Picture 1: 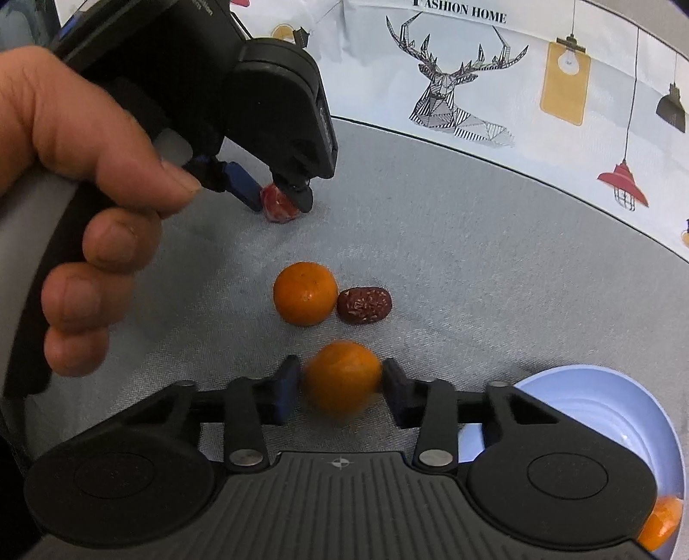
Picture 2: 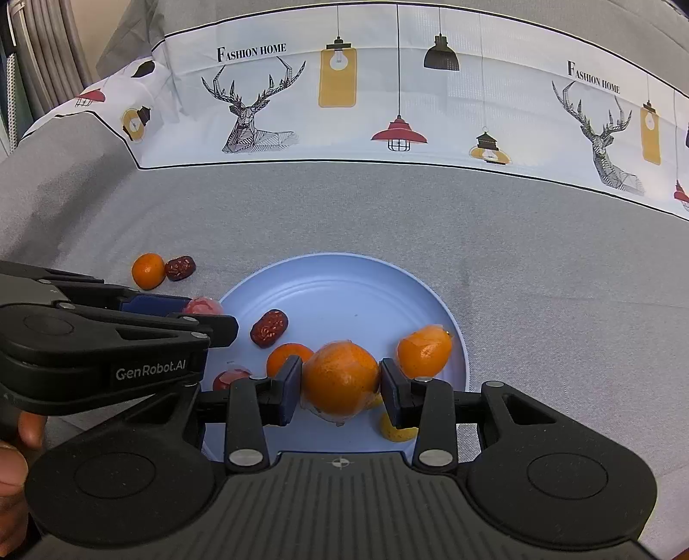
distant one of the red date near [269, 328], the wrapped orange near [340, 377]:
the red date
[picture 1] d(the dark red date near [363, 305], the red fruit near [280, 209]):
9.6 cm
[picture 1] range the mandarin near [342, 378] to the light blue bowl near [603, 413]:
16.3 cm
